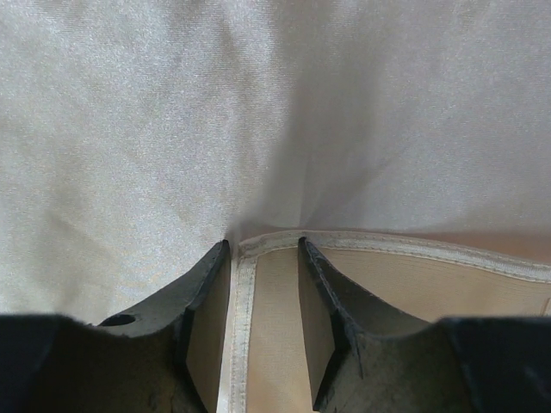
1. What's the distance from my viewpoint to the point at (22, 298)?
16.4 centimeters
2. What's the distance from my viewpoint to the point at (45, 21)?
12.4 centimeters
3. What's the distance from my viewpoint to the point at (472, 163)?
13.6 centimeters
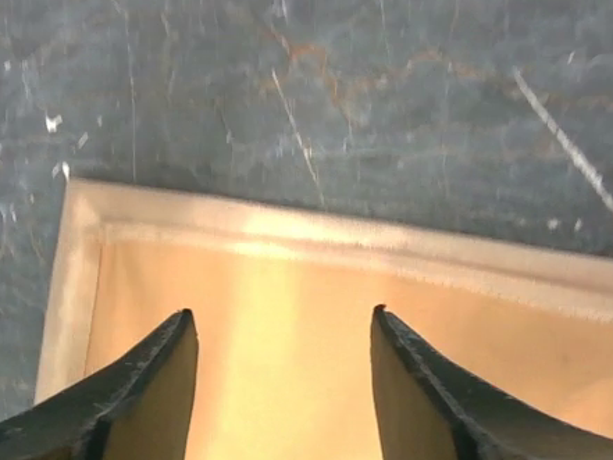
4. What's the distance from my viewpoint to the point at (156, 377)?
9.9 centimeters
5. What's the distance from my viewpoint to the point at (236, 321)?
23.8 centimeters
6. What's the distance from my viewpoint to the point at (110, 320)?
26.7 centimeters
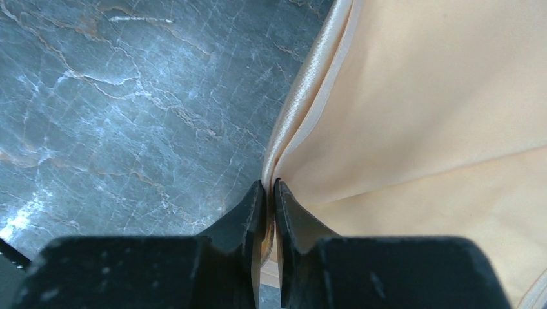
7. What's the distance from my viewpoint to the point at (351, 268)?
3.2 centimeters
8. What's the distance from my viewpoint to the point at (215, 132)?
16.8 centimeters
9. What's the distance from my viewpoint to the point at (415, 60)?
16.3 centimeters
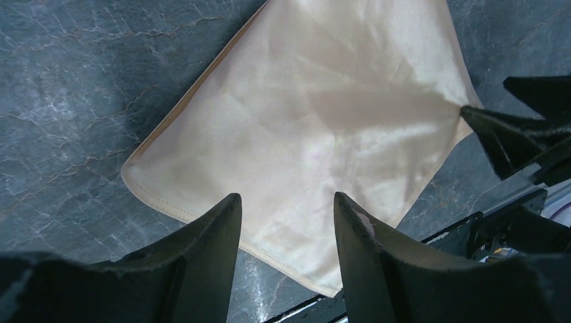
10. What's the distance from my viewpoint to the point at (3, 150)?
13.9 centimeters
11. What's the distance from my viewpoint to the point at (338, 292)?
30.5 centimeters
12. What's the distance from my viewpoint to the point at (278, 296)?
26.4 centimeters
